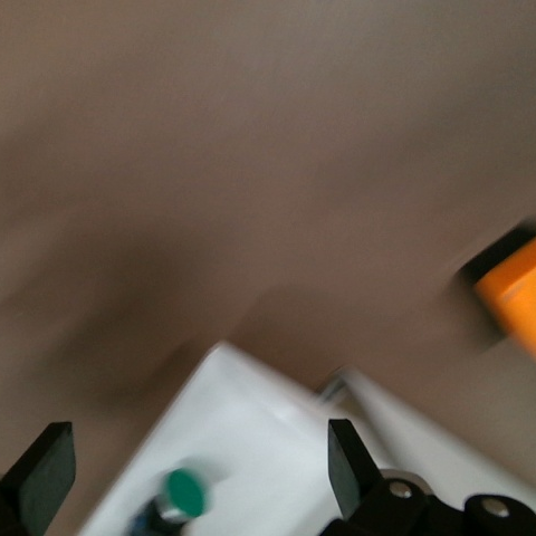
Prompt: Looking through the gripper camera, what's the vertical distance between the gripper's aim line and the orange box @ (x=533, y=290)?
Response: I'd say 0.023 m up.

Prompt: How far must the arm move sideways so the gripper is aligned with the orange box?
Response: 0.249 m to the right to line up with the orange box.

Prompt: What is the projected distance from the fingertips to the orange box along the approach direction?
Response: It's 0.171 m.

